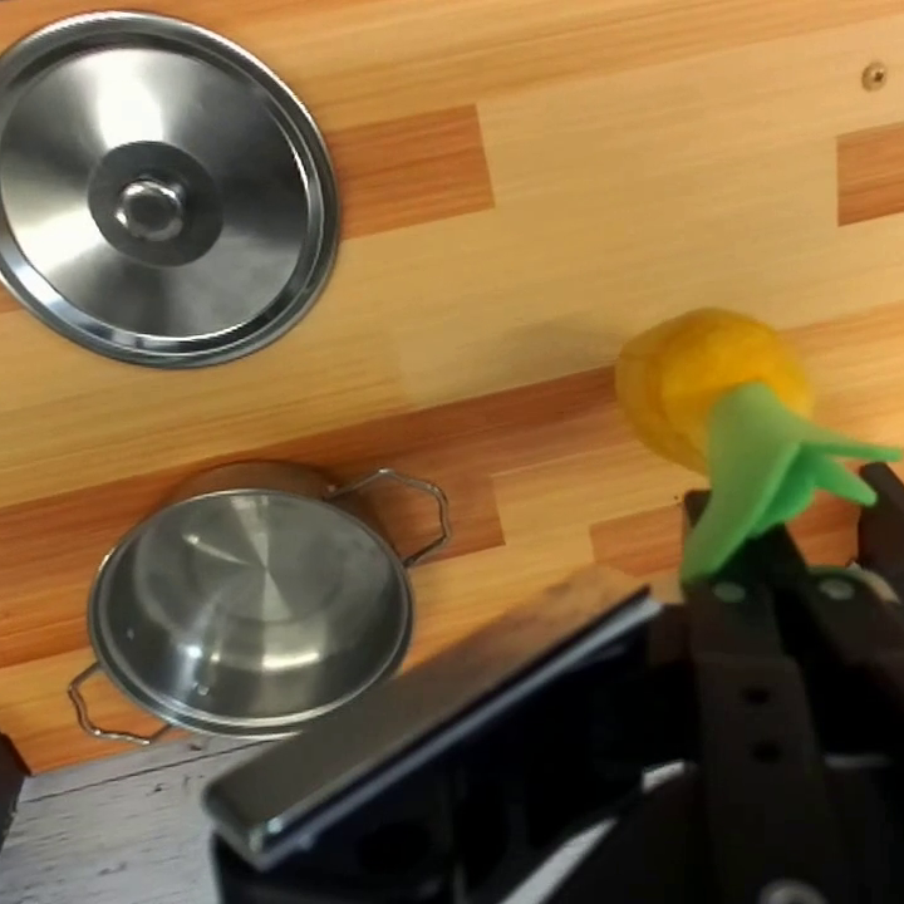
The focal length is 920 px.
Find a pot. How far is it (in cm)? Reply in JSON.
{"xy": [251, 588], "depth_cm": 32.0}
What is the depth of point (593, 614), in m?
0.115
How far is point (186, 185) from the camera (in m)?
0.260
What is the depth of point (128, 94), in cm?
24.7
